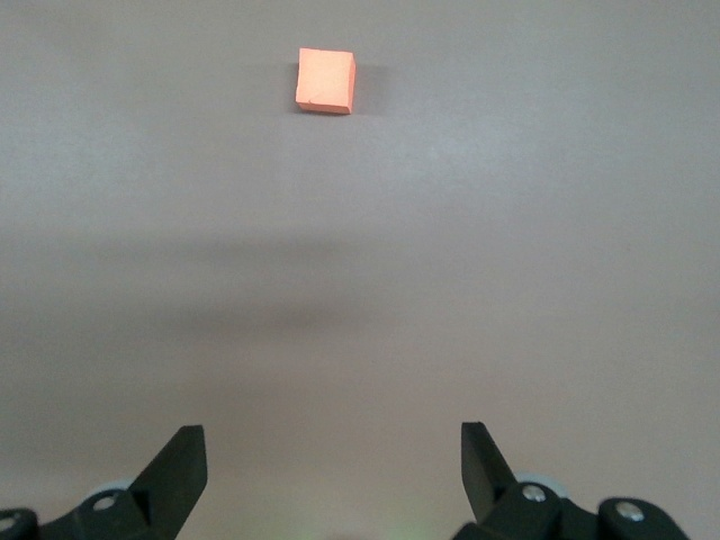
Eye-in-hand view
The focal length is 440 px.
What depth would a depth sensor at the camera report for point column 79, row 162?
About 58.6 centimetres.

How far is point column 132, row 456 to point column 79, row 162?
About 43.9 centimetres.

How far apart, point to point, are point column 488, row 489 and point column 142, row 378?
About 64.0 centimetres.

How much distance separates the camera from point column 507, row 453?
About 63.7 centimetres.

